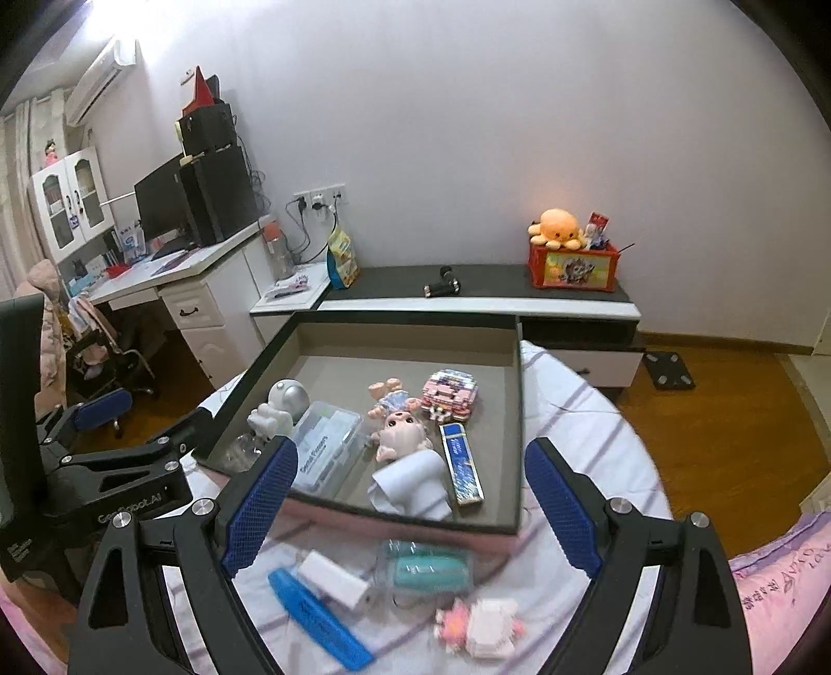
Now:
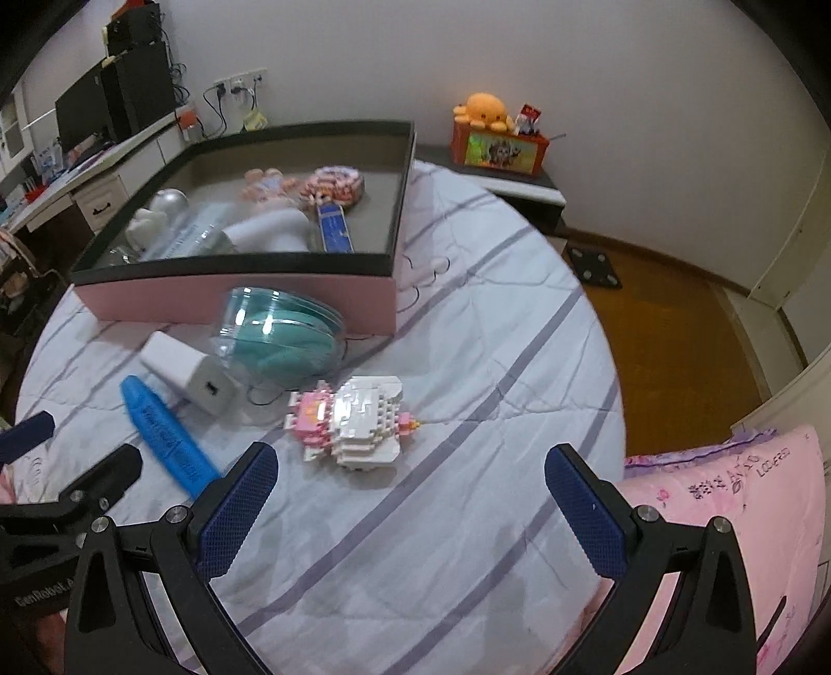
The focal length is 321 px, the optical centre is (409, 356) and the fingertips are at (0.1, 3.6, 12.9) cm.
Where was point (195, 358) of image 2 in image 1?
[357, 586]
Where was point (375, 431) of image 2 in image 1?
[499, 640]
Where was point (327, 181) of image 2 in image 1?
[446, 395]
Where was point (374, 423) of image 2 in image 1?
[499, 633]
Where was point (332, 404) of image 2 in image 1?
[469, 621]
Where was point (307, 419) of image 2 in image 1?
[450, 630]
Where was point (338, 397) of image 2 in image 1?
[473, 616]
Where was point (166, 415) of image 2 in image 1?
[321, 609]
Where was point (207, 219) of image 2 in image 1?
[336, 432]
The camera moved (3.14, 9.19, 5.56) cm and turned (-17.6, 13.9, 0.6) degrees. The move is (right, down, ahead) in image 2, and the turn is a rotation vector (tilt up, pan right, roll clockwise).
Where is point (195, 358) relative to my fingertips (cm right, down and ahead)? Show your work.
In image 1: (357, 586)
Lens distortion: too large to triangulate
Depth by eye ≈ 13.3 cm
Right of the camera ≈ -10.6 cm
Down from the camera ≈ 0.1 cm
Offset = (right, down, depth) − fingertips = (-10.6, 0.1, 13.3) − (0.1, 3.6, 12.9) = (-10.7, -3.5, 0.4) cm
If I closed now, would that point be between the fingertips? no
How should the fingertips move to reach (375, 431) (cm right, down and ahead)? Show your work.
In image 1: (499, 640)
Lens distortion: too large to triangulate
Depth by eye ≈ 13.0 cm
Right of the camera = (x − centre x) × depth / focal length = (375 − 409) × 13.0 / 321 = -1.4 cm
Down from the camera = (y − centre y) × depth / focal length = (431 − 356) × 13.0 / 321 = 3.0 cm
Offset = (right, down, depth) − fingertips = (-1.4, 3.0, 13.0) − (0.1, 3.6, 12.9) = (-1.5, -0.6, 0.1) cm
If I closed now, would that point be between the fingertips? yes
